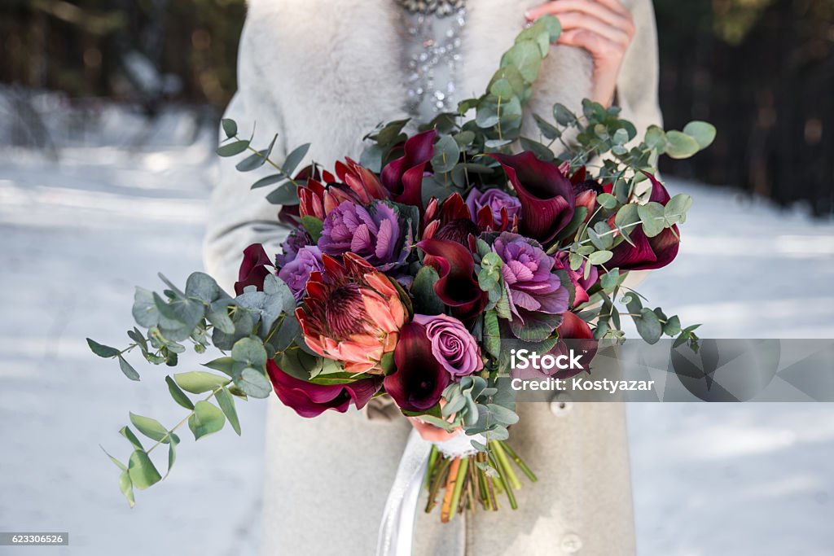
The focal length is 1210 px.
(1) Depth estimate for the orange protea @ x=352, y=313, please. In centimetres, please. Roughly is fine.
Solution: Maybe 107 centimetres.
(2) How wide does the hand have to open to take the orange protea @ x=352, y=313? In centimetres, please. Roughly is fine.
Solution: 11 centimetres, roughly.
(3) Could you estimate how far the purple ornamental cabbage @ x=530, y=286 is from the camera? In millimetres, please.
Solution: The purple ornamental cabbage @ x=530, y=286 sits about 1080 millimetres away.
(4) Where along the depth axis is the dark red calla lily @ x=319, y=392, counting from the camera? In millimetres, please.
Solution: Approximately 1125 millimetres.
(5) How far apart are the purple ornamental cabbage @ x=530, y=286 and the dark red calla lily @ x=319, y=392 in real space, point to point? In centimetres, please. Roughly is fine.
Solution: It's about 22 centimetres.
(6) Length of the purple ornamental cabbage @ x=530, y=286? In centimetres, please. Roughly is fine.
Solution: I'd guess 10 centimetres.
